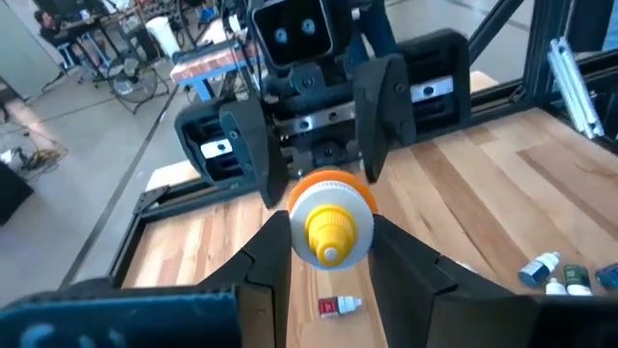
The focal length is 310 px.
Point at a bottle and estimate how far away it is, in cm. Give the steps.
Pixel: (533, 275)
Opposite edges: (524, 285), (557, 252)
Apparent size = √((557 − 524)² + (285 − 252)²) = 47 px
Physical size ≈ 5.0 cm
Distance = focal length × physical size / apparent size = 310 × 5.0 / 47 = 33.0 cm
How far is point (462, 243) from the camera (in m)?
0.376
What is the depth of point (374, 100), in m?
0.157
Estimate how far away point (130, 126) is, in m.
3.531
